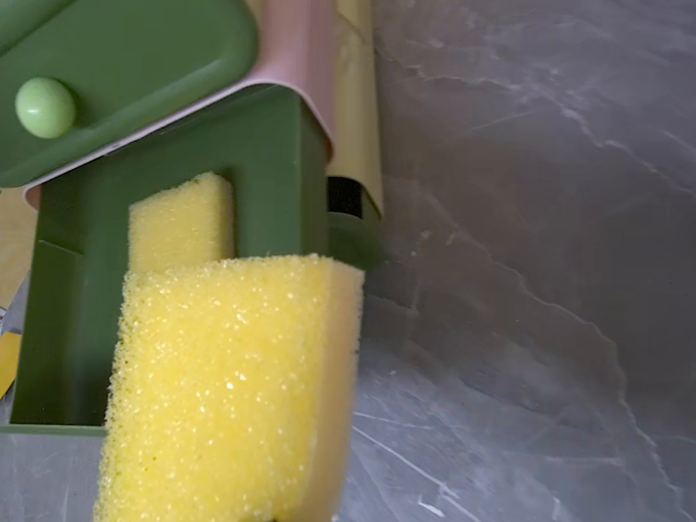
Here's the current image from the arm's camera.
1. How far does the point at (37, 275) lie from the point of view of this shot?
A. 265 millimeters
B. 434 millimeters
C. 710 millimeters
A
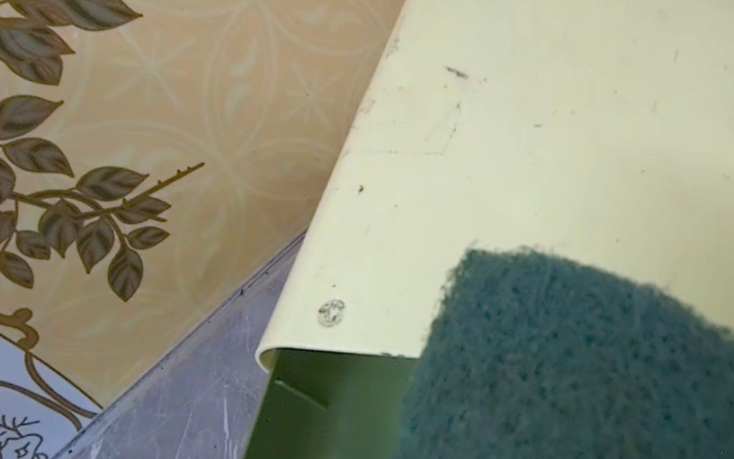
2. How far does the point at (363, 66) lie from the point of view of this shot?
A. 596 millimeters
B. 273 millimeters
A
